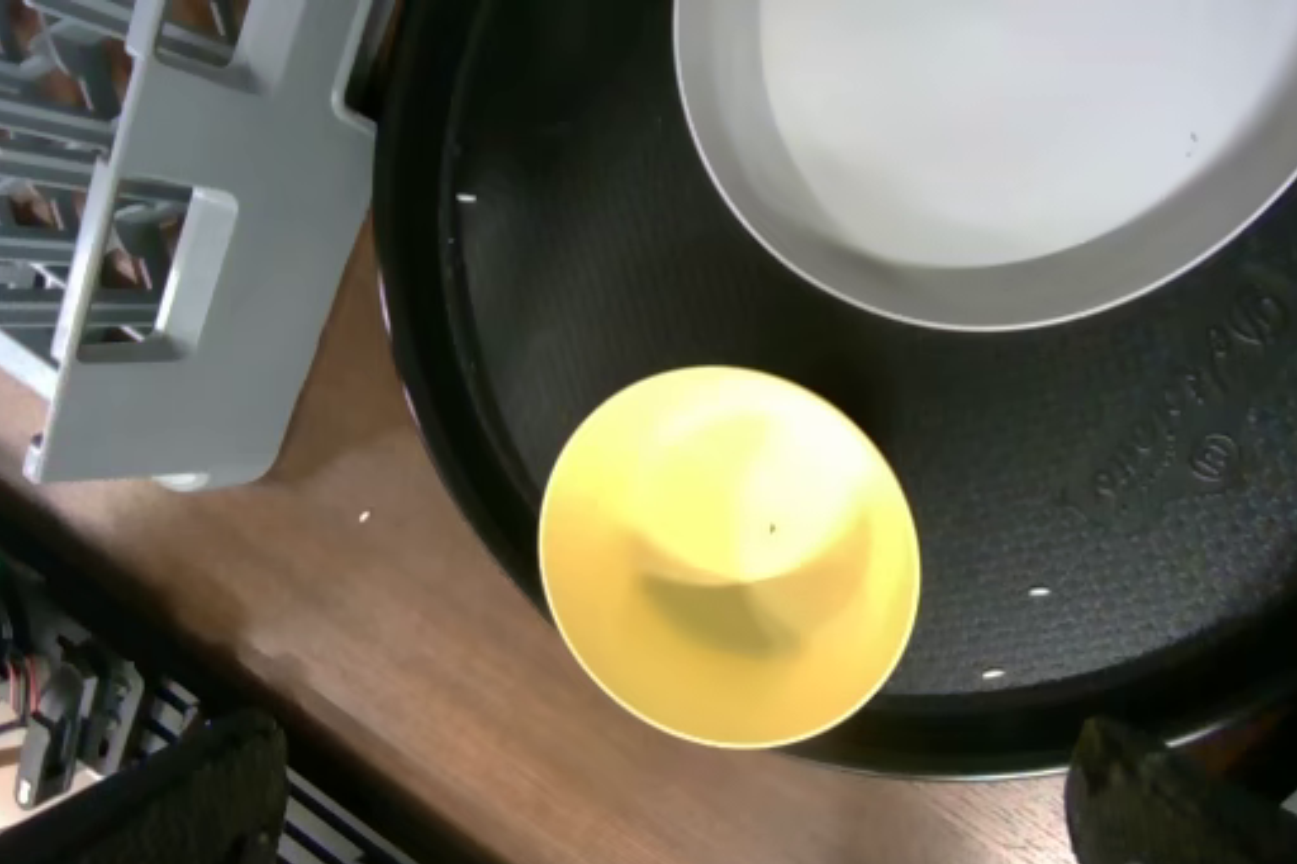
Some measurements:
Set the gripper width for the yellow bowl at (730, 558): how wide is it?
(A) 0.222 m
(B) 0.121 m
B
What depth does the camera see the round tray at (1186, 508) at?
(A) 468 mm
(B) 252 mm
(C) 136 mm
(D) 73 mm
B
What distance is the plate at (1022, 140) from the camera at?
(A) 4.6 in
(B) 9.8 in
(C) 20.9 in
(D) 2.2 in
B
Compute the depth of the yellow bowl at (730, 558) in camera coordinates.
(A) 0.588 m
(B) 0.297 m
B
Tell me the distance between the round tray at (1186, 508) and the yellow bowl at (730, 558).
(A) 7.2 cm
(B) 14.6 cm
B
